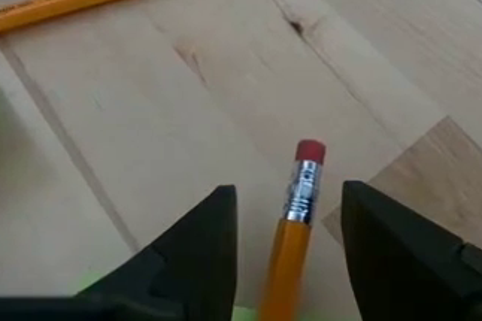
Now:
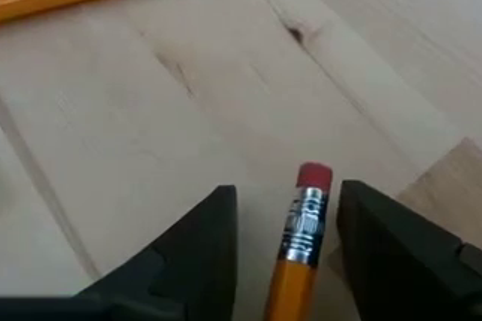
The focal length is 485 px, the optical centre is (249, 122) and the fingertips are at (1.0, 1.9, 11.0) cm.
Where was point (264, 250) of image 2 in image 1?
[269, 212]
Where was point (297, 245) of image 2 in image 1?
[296, 208]
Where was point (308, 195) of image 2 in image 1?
[305, 166]
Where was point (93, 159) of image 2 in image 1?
[124, 141]
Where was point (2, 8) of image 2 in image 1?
[38, 10]
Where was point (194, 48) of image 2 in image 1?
[207, 42]
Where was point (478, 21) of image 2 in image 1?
[461, 12]
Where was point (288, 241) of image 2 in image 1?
[288, 205]
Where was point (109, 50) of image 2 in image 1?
[133, 45]
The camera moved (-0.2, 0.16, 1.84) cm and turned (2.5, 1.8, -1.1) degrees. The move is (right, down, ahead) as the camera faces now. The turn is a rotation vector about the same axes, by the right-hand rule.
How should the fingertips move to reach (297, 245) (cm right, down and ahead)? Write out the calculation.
In image 1: (296, 208)
Lens distortion: small
Corrected for the turn = (296, 208) rotated by (-2.5, -1.8, 1.1) degrees = (279, 231)
Parallax in x = 279 - 297 = -18 px
Pixels from centre = 279 - 249 = 30 px
Depth = (focal length * move right - pixels from centre * move ahead) / parallax = (485 * (-0.2) - 30 * 1.84) / (-18) = (-97 - 55.2) / (-18) = -152.2 / (-18) = 8.5 cm
Right of the camera = (x - centre x) * depth / focal length = (297 - 249) * 8.5 / 485 = 0.8 cm
Down from the camera = (y - centre y) * depth / focal length = (245 - 122) * 8.5 / 485 = 2.2 cm
From the fingertips = (right, down, depth) - fingertips = (0.8, 2.2, 8.5) - (1.0, 1.9, 11.0) = (-0.2, 0.3, -2.5) cm
Between the fingers? yes
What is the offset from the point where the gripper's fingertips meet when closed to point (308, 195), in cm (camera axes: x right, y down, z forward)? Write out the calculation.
In image 1: (305, 166)
Lens distortion: small
Corrected for the turn = (305, 166) rotated by (-2.5, -1.8, 1.1) degrees = (289, 188)
Parallax in x = 289 - 308 = -19 px
Pixels from centre = 289 - 249 = 40 px
Depth = (focal length * move right - pixels from centre * move ahead) / parallax = (485 * (-0.2) - 40 * 1.84) / (-19) = (-97 - 73.6) / (-19) = -170.6 / (-19) = 9.0 cm
Right of the camera = (x - centre x) * depth / focal length = (308 - 249) * 9.0 / 485 = 1.1 cm
Down from the camera = (y - centre y) * depth / focal length = (195 - 122) * 9.0 / 485 = 1.4 cm
From the fingertips = (right, down, depth) - fingertips = (1.1, 1.4, 9.0) - (1.0, 1.9, 11.0) = (0.1, -0.5, -2.0) cm
Between the fingers? maybe
